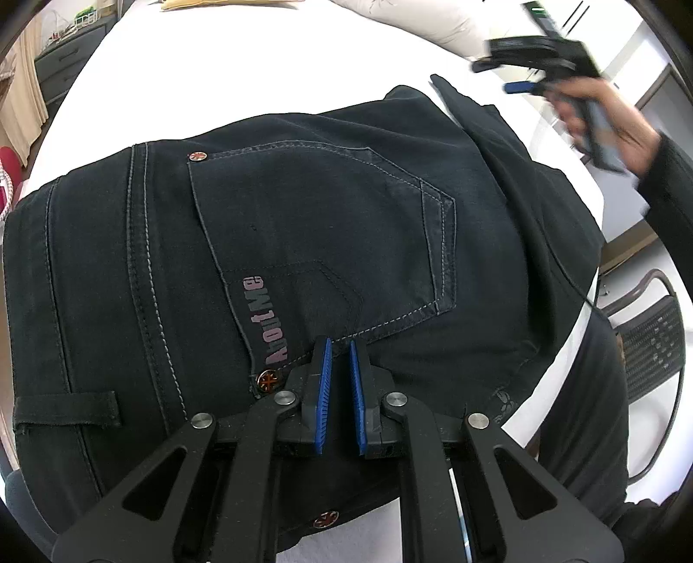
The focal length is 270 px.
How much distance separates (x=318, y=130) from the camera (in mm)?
185

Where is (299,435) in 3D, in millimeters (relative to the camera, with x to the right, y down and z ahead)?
(-13, 44, 68)

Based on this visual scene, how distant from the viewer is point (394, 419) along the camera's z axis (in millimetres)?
74

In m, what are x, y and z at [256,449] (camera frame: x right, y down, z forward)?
(-0.022, 0.043, 0.056)

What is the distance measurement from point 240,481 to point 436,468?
4.6 centimetres

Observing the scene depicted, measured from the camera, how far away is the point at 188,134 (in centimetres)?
17.7

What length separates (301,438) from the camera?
67 millimetres

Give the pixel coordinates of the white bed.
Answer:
(243,74)

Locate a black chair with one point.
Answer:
[650,347]

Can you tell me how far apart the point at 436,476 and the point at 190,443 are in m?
0.064

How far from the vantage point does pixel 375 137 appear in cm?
19.0

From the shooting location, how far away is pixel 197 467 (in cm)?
4.7

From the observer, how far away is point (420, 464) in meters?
0.052

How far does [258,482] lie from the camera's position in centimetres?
4.5
